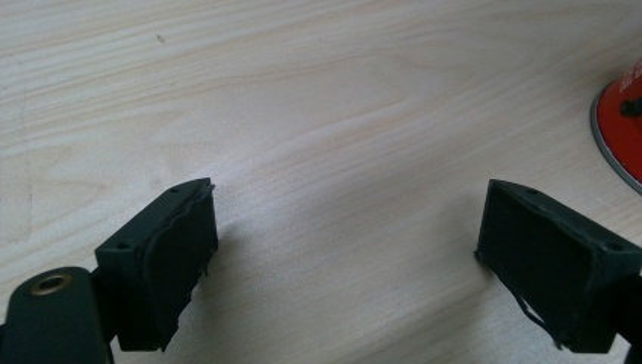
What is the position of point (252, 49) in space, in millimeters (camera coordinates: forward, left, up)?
(143, 30, 58)

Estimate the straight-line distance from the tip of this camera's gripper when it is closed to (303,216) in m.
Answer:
0.017

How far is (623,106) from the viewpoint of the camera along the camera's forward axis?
113 mm

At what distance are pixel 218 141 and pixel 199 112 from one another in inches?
0.65

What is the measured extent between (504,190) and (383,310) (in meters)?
0.046

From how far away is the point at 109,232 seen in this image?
0.341ft

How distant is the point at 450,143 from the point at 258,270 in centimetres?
8.1

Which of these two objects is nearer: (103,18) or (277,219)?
(277,219)

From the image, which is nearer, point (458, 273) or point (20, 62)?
point (458, 273)

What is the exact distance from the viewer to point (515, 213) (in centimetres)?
7.6

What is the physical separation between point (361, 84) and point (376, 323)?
0.090 m

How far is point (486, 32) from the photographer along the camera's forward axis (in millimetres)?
148

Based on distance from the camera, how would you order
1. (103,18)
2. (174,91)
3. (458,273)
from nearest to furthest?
(458,273)
(174,91)
(103,18)

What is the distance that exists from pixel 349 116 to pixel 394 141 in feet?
0.066

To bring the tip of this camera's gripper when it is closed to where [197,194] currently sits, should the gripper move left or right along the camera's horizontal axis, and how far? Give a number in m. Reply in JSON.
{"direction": "left", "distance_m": 0.041}

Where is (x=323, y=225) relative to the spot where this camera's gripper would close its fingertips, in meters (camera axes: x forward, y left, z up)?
(-0.008, 0.009, -0.006)

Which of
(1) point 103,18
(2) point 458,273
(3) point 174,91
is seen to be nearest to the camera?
(2) point 458,273

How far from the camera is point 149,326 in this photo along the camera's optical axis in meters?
0.063

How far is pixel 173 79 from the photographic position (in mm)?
135

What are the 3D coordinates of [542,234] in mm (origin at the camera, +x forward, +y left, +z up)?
(69, -47, -11)

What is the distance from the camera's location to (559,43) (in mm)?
145

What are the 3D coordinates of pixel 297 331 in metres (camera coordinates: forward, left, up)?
(0.091, 0.007, -0.041)

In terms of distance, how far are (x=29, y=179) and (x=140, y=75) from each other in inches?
2.19

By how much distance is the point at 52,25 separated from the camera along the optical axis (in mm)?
150

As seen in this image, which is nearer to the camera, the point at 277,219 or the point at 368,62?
the point at 277,219

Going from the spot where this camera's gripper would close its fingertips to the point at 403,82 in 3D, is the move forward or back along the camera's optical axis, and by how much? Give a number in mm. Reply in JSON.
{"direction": "forward", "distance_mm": 20}

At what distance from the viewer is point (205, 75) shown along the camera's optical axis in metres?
0.136
